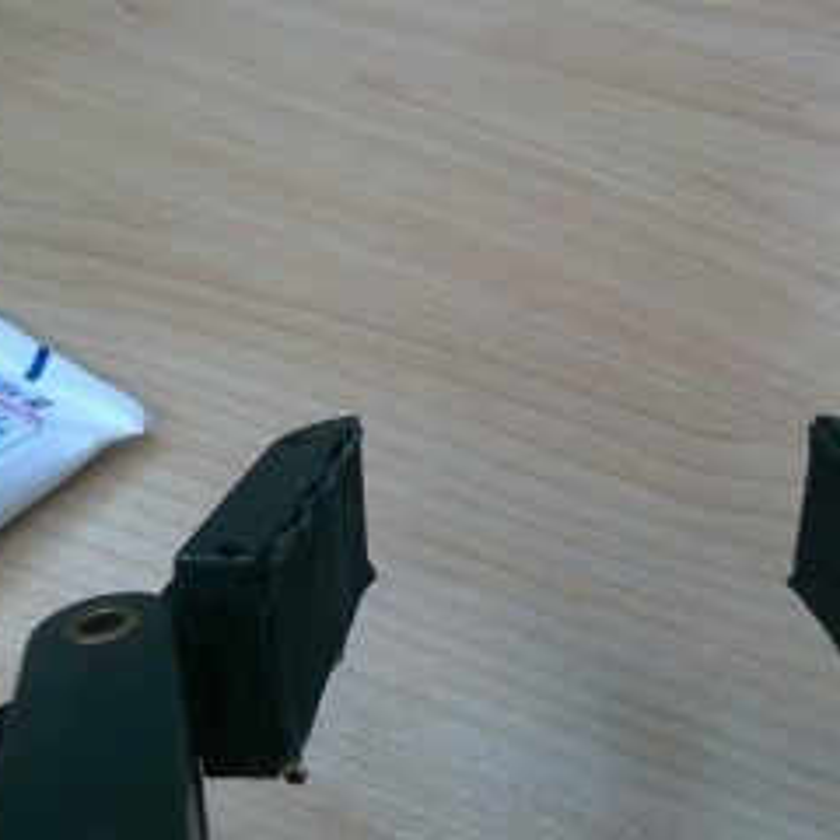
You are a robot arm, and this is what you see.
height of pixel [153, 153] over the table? roughly 0.0 cm
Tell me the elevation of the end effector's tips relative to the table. roughly 4.3 cm
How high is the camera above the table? roughly 13.7 cm
